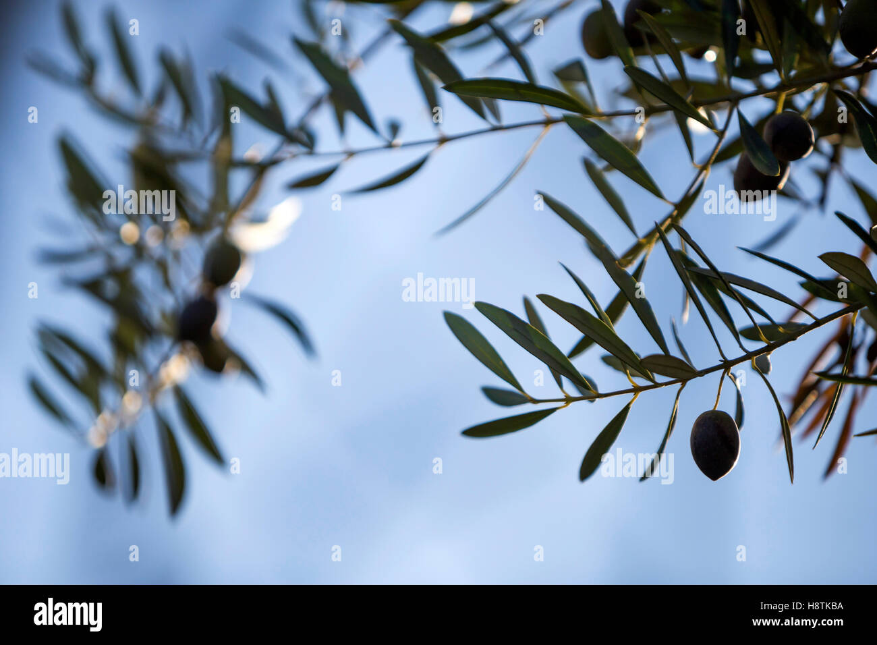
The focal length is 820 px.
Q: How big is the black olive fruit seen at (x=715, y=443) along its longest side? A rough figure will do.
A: 2 cm.
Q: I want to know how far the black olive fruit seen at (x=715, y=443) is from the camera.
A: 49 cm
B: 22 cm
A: B
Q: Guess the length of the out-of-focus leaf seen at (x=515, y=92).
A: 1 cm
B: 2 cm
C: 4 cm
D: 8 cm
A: C
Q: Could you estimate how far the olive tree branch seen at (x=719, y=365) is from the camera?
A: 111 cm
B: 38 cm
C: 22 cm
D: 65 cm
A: C
